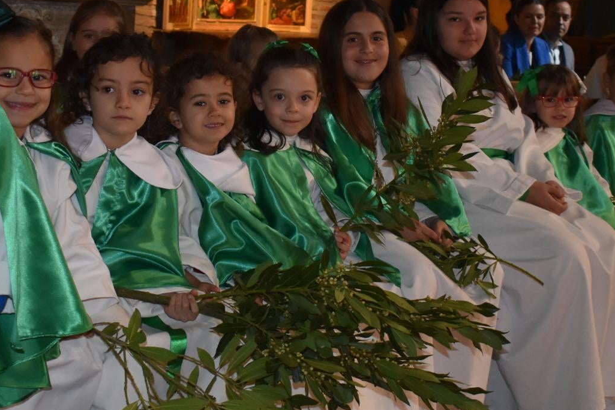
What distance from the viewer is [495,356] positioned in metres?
4.45

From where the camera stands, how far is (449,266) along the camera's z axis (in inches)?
163

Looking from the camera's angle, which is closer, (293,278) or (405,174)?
(293,278)

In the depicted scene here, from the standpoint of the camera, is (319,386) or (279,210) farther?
(279,210)

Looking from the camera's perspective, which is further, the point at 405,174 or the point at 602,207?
the point at 602,207

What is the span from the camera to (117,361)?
318 cm

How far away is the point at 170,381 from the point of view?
269 cm

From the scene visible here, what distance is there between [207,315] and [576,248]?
1743mm

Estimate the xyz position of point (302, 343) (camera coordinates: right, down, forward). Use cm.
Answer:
(-1, 37, 294)

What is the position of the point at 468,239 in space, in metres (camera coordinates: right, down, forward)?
(0.64, 0.13, 4.41)

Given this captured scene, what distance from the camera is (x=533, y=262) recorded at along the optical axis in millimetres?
4463

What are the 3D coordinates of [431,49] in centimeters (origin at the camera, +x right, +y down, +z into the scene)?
(54, -67, 474)

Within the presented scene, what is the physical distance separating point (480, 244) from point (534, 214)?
0.29m

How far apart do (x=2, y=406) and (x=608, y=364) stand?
2714 mm

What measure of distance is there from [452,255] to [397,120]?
584 millimetres

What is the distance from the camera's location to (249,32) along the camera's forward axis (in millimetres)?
4997

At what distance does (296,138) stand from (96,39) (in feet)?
3.94

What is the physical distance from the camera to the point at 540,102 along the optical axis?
16.6 feet

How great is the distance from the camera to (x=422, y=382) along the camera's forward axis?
2.81 meters

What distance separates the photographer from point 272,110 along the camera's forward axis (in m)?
3.93

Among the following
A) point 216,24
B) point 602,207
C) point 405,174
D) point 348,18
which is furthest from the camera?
point 216,24

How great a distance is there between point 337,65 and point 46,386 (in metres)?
2.09

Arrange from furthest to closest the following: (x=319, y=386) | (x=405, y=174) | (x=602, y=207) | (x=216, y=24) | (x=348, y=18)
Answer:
(x=216, y=24) > (x=602, y=207) > (x=348, y=18) > (x=405, y=174) > (x=319, y=386)
